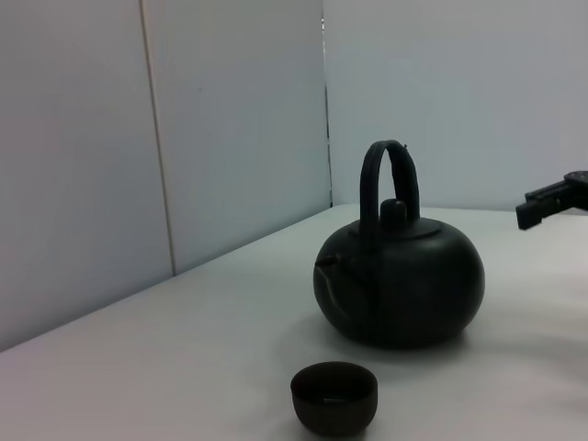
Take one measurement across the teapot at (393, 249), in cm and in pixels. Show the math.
True span ≈ 11.7 cm
Edge pixels: (344, 226), (484, 292)
Span in the image = √((484 − 344)² + (292 − 226)²) = 155 px
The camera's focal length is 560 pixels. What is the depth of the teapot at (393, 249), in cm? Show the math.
Depth = focal length × true span ÷ span in the image = 560 × 11.7 ÷ 155 = 42.3 cm
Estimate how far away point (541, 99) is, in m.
0.78
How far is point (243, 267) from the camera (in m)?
0.67
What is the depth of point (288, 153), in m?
0.85
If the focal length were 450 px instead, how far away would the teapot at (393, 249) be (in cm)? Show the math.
Depth = focal length × true span ÷ span in the image = 450 × 11.7 ÷ 155 = 34.0 cm
